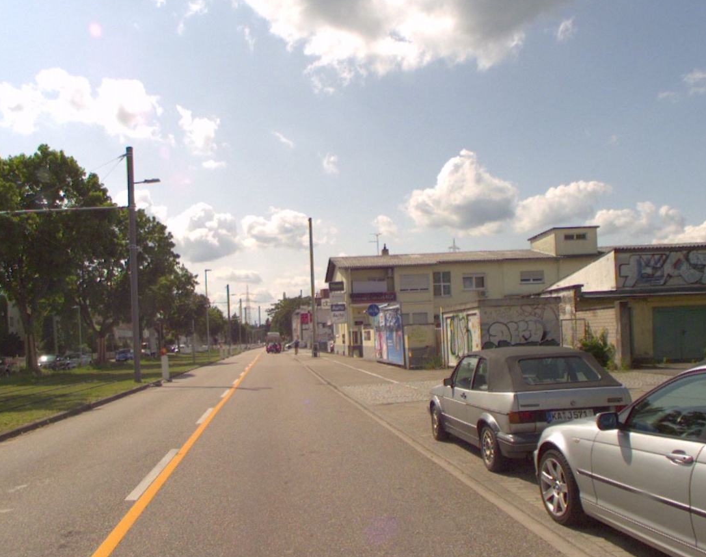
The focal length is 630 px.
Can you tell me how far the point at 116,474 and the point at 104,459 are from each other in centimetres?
133

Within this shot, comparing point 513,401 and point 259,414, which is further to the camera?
point 259,414

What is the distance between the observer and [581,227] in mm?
55734

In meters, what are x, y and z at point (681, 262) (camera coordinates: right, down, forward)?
(14.69, -0.51, 31.40)

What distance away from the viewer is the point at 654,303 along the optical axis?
25.9 metres

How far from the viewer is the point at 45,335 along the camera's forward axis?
6606cm

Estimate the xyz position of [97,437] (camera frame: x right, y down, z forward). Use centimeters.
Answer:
(-450, 273, 1034)

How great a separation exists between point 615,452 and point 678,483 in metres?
0.65

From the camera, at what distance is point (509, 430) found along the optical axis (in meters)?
7.16

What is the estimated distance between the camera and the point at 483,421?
25.8 feet

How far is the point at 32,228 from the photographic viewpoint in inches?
1347

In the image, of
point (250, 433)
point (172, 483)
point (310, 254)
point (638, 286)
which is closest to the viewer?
point (172, 483)

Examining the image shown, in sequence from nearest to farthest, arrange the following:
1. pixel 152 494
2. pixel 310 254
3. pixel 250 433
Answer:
1. pixel 152 494
2. pixel 250 433
3. pixel 310 254

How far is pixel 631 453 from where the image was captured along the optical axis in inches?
175

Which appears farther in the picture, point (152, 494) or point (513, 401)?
point (513, 401)

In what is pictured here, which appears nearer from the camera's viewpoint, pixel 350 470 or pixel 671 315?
pixel 350 470

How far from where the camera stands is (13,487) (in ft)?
21.9

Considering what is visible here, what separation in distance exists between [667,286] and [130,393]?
22.5 meters

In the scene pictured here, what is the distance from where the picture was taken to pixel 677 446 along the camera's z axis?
3996 mm

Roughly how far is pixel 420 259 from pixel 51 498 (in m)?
46.8

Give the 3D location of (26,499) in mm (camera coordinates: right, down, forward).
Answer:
(-3405, 2260, 5974)

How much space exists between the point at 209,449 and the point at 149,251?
1792 inches

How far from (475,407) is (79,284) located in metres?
47.7
